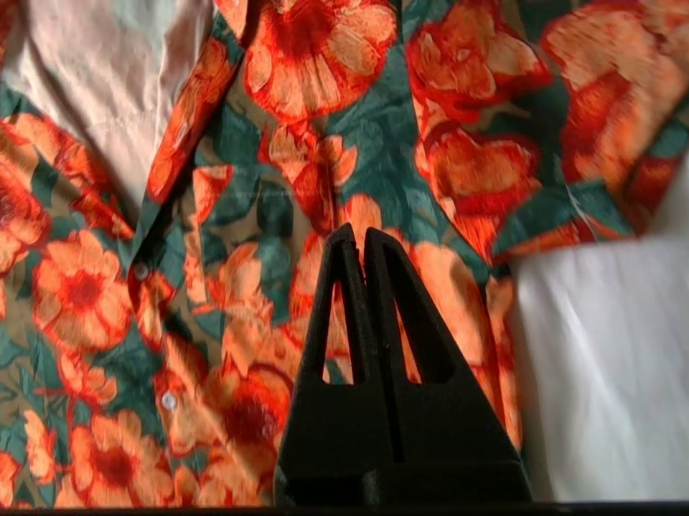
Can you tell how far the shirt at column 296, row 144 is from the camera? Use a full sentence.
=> Relative to the camera, the shirt at column 296, row 144 sits at a depth of 28.7 centimetres.
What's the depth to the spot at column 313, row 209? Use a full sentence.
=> From the lens, the spot at column 313, row 209 is about 28.9 centimetres away.
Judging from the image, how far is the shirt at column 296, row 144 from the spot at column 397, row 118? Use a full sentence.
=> In the real scene, the shirt at column 296, row 144 and the spot at column 397, row 118 are separated by 6.5 centimetres, point to point.
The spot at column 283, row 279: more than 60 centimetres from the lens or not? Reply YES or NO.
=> NO.
